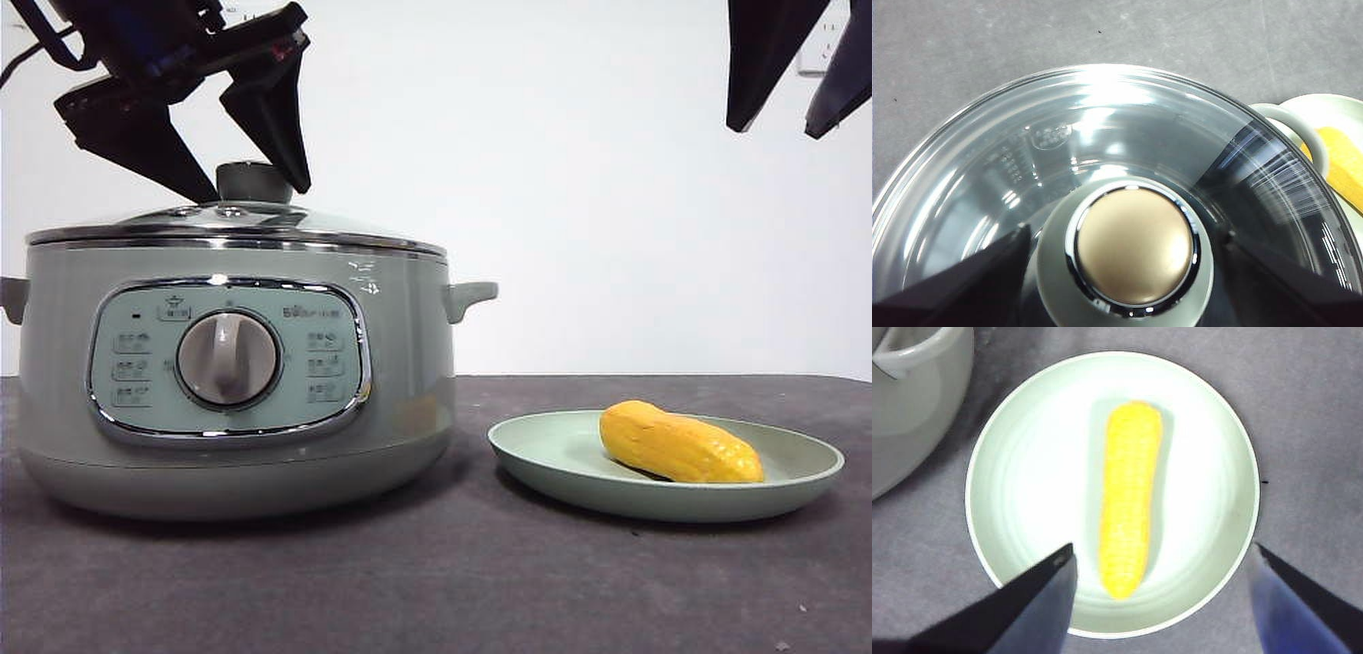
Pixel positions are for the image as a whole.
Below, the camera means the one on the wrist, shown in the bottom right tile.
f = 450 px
Measured against the claw, the plate near (1026, 479) lies left.
In camera coordinates, the corn near (1128, 509) has a depth of 299 mm.
Measured sideways from the fingers, the position of the corn near (1128, 509) is 23 mm left.
To be level with the plate near (1026, 479), the gripper must still advance 195 mm.
